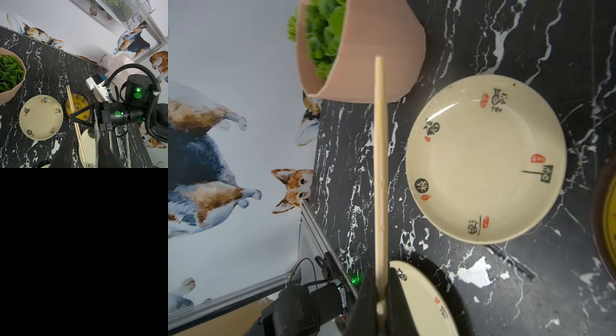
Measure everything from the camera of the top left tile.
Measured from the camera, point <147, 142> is 694 mm away.
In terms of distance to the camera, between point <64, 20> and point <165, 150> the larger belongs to point <165, 150>.
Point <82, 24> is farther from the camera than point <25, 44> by 70 mm.
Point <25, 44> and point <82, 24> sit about 313 mm from each other.
